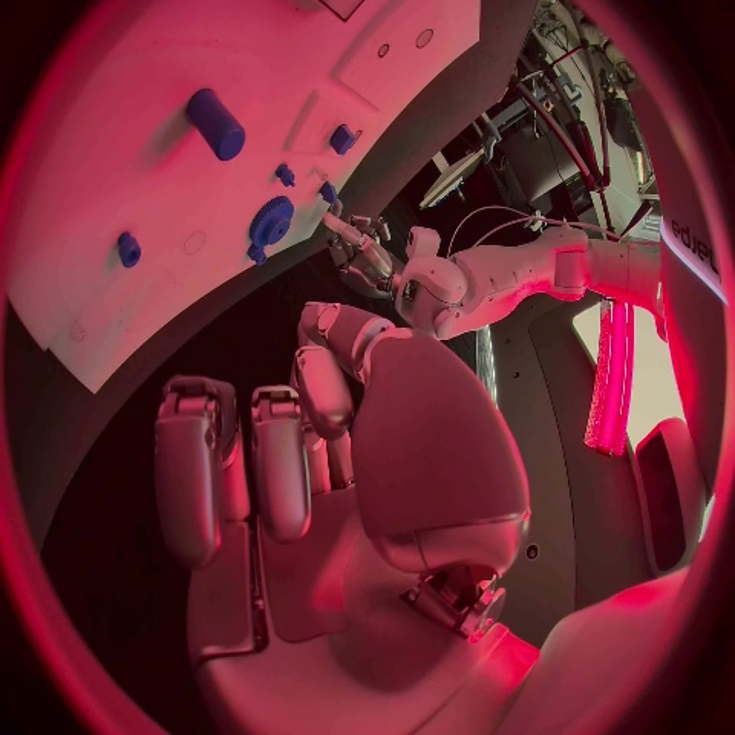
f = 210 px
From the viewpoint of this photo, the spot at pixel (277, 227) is 21 centimetres away.
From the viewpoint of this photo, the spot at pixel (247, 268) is 27 centimetres away.
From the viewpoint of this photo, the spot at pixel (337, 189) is 30 centimetres away.
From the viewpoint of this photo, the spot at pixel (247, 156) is 12 centimetres away.
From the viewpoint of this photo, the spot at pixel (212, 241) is 16 centimetres away.
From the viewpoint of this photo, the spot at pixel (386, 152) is 30 centimetres away.
